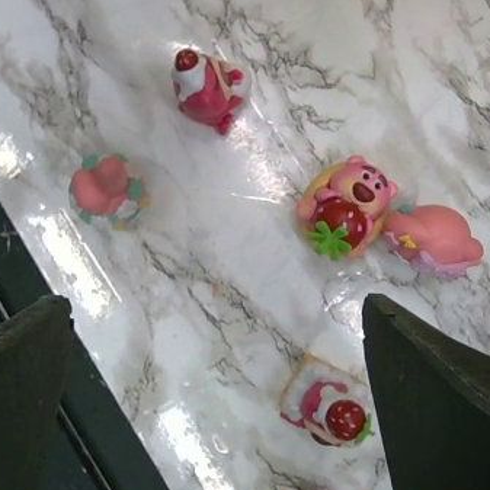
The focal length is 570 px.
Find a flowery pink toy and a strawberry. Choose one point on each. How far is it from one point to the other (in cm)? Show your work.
Flowery pink toy: at (429, 234), depth ≈ 31.8 cm
Strawberry: at (345, 419), depth ≈ 29.7 cm
Offset in the image plane ≈ 10.9 cm
Depth offset = 31.8 - 29.7 = 2.1 cm
Total distance = √(offset in the image plane² + depth offset²) = √(10.9² + 2.1²) = 11.1 cm
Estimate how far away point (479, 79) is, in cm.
37.6
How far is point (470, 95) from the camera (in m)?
0.376
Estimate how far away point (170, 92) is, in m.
0.372
